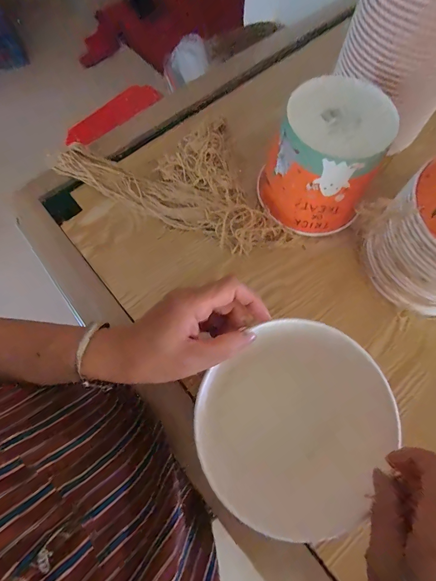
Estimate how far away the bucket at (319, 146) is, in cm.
40.9
